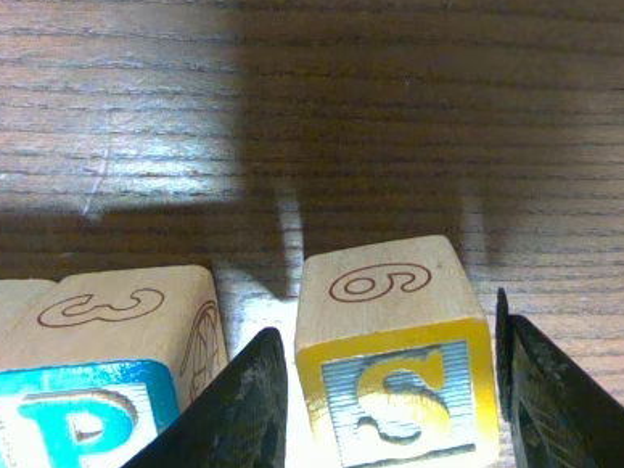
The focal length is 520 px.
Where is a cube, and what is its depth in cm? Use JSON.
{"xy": [393, 336], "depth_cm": 7.7}
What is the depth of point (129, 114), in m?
0.094
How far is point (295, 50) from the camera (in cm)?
9.3
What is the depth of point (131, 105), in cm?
9.3
